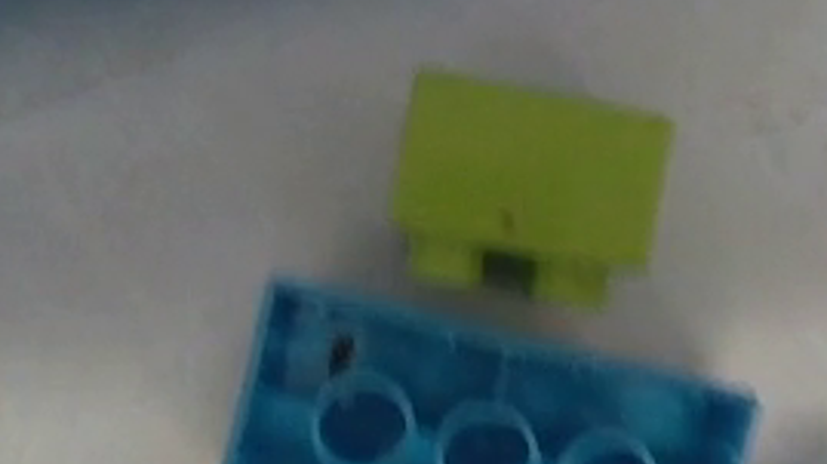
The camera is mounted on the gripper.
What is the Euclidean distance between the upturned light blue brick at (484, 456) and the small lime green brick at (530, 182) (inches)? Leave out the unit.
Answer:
1.4
